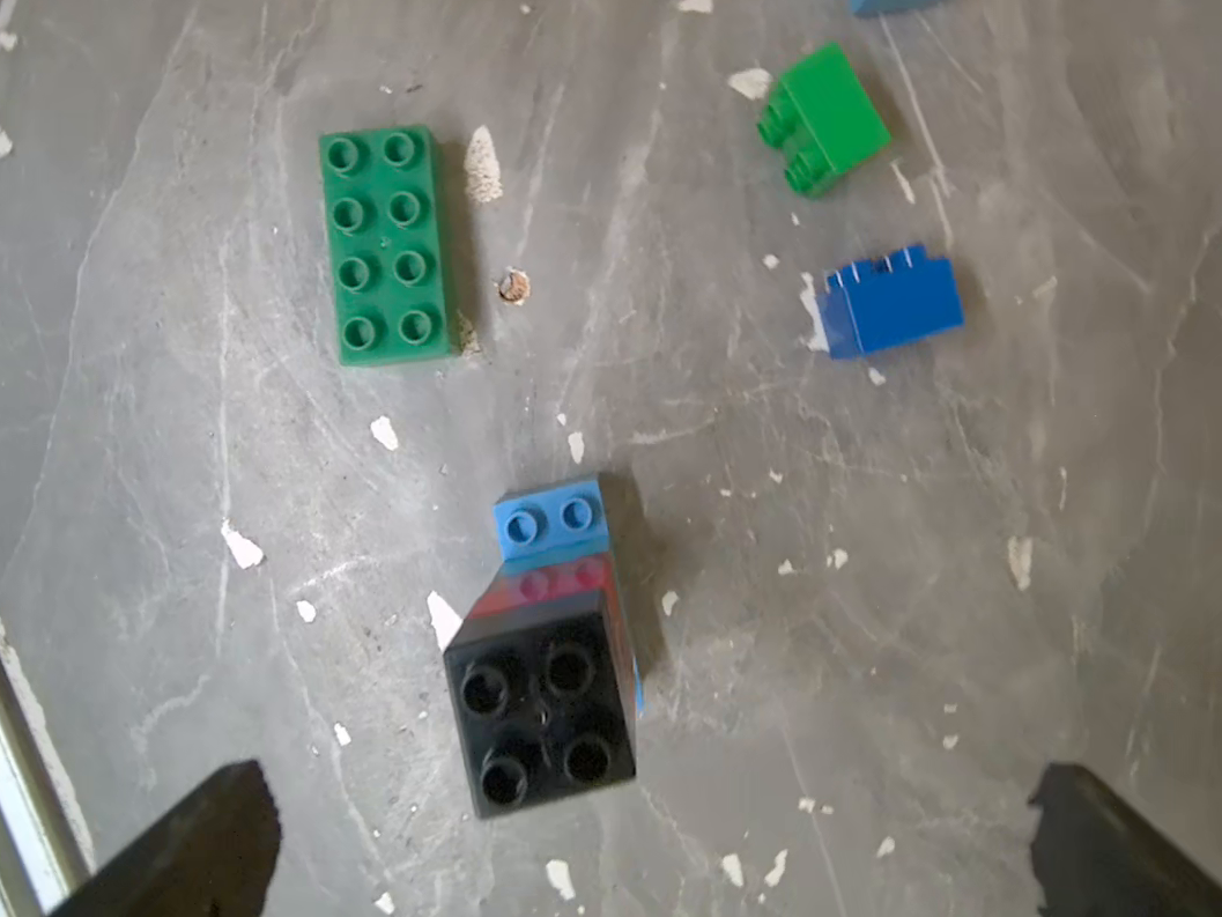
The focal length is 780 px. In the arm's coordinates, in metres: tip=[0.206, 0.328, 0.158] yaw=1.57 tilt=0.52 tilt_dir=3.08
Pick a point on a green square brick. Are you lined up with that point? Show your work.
Green square brick: pixel (376, 169)
Going straight down, the gripper lands at: (629, 662)
Offset right in the picture ≈ -0.072 m
Offset up in the picture ≈ 0.110 m
Picture right, in the arm's axes = (cos(yaw), sin(yaw)) = (cos(1.57), sin(1.57)) = (0.001, 1.000)
Picture up, in the arm's axes = (-sin(yaw), cos(yaw)) = (-1.000, 0.001)
Move = offset right × picture right + offset up × picture up = -0.072 × (0.001, 1.000) + 0.110 × (-1.000, 0.001) = (-0.110, -0.072) m
Goal = tip + move = (0.206, 0.328) + (-0.110, -0.072) = (0.096, 0.256) m
Distance to move = √((-0.110)² + (-0.072)²) = 0.131 m
Lined up (within 0.02 m)? 0.131 ≥ 0.02, so no
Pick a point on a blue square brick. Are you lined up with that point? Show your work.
Blue square brick: pixel (554, 525)
Going straight down, the gripper lands at: (629, 662)
Offset right in the picture ≈ -0.020 m
Offset up in the picture ≈ 0.014 m
Picture right, in the arm's axes = (cos(yaw), sin(yaw)) = (cos(1.57), sin(1.57)) = (0.001, 1.000)
Picture up, in the arm's axes = (-sin(yaw), cos(yaw)) = (-1.000, 0.001)
Move = offset right × picture right + offset up × picture up = -0.020 × (0.001, 1.000) + 0.014 × (-1.000, 0.001) = (-0.014, -0.020) m
Goal = tip + move = (0.206, 0.328) + (-0.014, -0.020) = (0.192, 0.308) m
Distance to move = √((-0.014)² + (-0.020)²) = 0.024 m
Lined up (within 0.02 m)? 0.024 ≥ 0.02, so no
